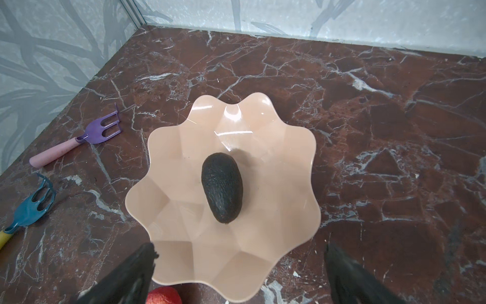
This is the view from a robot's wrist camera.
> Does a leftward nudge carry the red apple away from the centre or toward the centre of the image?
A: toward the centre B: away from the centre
B
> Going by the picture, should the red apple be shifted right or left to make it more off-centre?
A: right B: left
B
